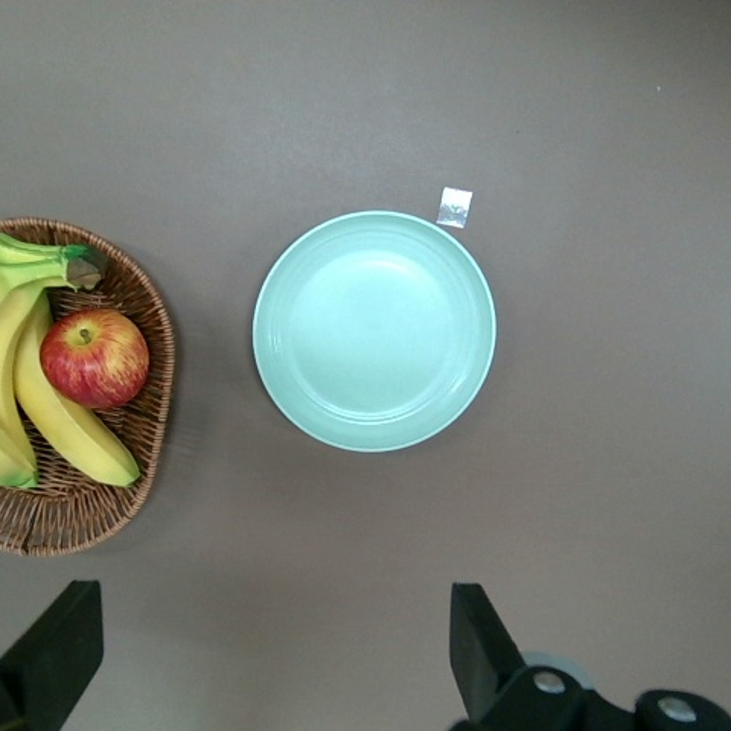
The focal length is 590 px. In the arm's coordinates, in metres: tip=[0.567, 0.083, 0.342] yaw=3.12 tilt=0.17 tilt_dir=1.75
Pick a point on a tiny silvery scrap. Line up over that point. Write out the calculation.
Tiny silvery scrap: at (454, 206)
Where the gripper would land: (288, 345)
Gap right in the picture ≈ 0.141 m
Gap up in the picture ≈ 0.109 m
Picture right, in the arm's axes = (cos(yaw), sin(yaw)) = (cos(3.12), sin(3.12)) = (-1.000, 0.022)
Picture up, in the arm's axes = (-sin(yaw), cos(yaw)) = (-0.022, -1.000)
Move = gap right × picture right + gap up × picture up = 0.141 × (-1.000, 0.022) + 0.109 × (-0.022, -1.000) = (-0.143, -0.106) m
Goal = tip + move = (0.567, 0.083) + (-0.143, -0.106) = (0.424, -0.023) m
Length of the move = √((-0.143)² + (-0.106)²) = 0.178 m
Lined up already (within 0.02 m)? 0.178 ≥ 0.02, so no
